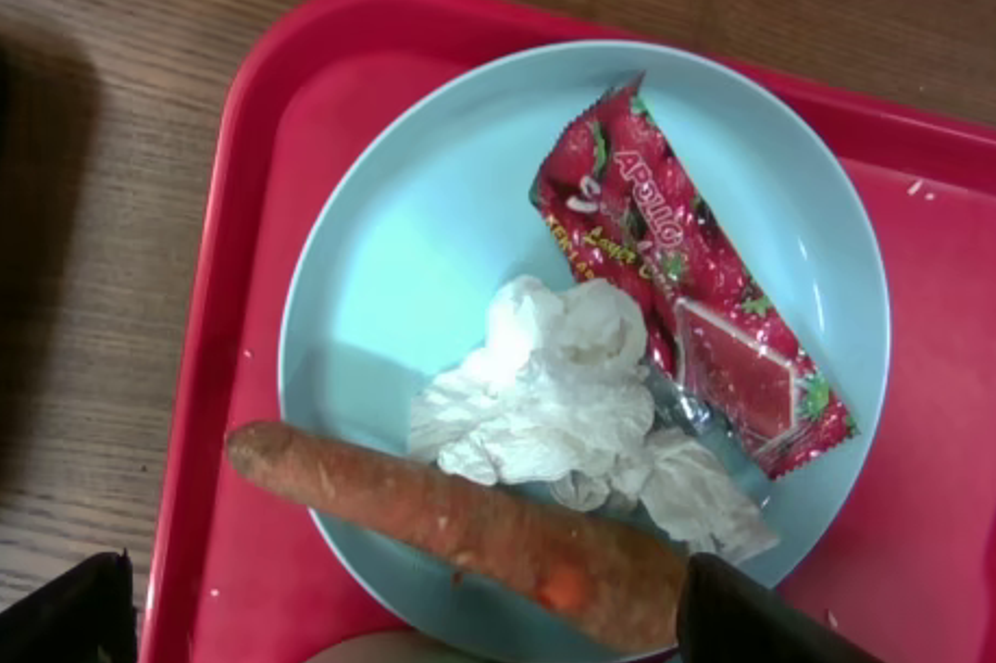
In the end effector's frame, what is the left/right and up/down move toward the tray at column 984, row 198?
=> Move 191mm right and 12mm up to align with the tray at column 984, row 198.
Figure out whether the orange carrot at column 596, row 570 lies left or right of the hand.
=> I'd say right.
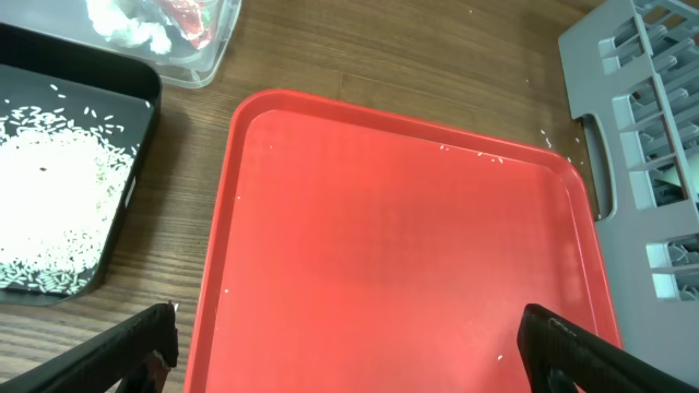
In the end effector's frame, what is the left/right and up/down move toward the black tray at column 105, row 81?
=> Move 199mm left and 32mm up to align with the black tray at column 105, row 81.
